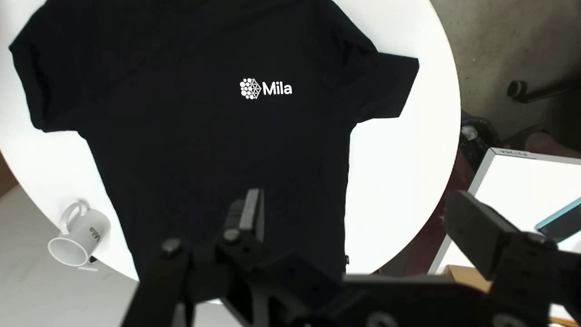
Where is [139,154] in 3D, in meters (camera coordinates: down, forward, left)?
(-0.021, 0.661, 0.300)

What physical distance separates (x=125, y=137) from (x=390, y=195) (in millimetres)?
536

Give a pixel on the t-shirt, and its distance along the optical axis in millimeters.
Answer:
(204, 136), 628 millimeters

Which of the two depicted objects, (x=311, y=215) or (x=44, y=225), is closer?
(x=311, y=215)

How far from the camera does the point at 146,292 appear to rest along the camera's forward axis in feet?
0.295

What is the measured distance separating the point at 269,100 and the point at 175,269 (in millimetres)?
510

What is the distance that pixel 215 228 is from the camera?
74.0 cm

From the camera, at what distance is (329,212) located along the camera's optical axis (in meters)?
0.701

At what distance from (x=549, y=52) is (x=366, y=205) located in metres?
1.030

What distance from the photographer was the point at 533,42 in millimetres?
1175

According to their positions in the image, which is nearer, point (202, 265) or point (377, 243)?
point (202, 265)

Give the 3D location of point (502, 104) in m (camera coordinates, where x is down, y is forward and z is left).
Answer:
(-0.231, 1.283, -0.815)

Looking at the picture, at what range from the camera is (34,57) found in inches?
22.86

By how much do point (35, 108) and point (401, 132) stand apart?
0.680 meters

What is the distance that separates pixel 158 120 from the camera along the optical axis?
626mm

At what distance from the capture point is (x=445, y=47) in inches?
20.51

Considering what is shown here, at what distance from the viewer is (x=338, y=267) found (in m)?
0.779

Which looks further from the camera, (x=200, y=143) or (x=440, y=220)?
(x=440, y=220)
